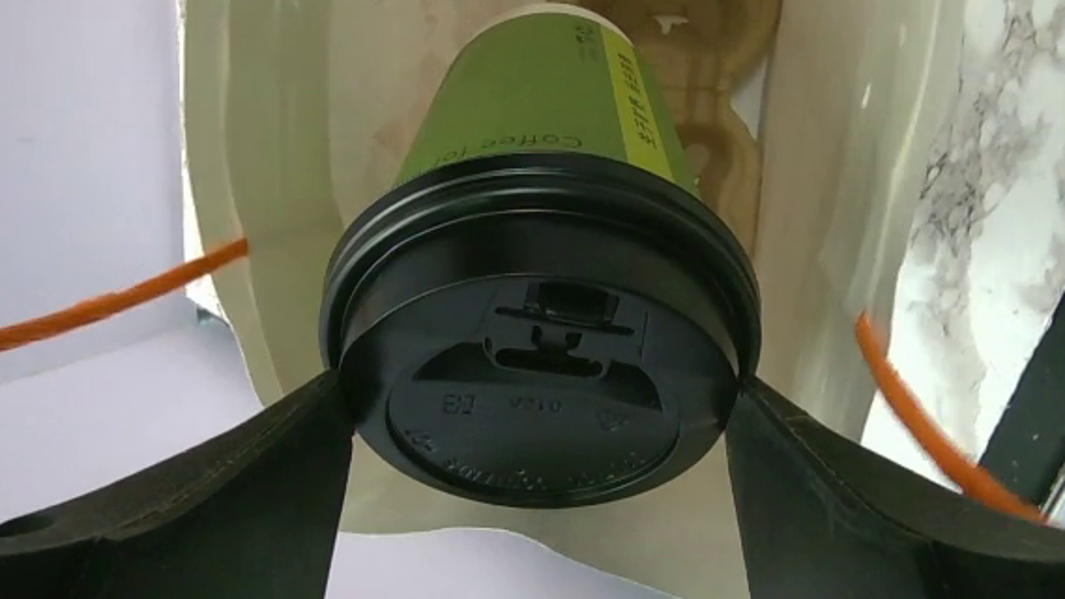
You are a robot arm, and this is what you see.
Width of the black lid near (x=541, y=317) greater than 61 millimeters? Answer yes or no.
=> yes
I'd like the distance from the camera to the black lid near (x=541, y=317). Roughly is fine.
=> The camera is 118 millimeters from the black lid near (x=541, y=317).
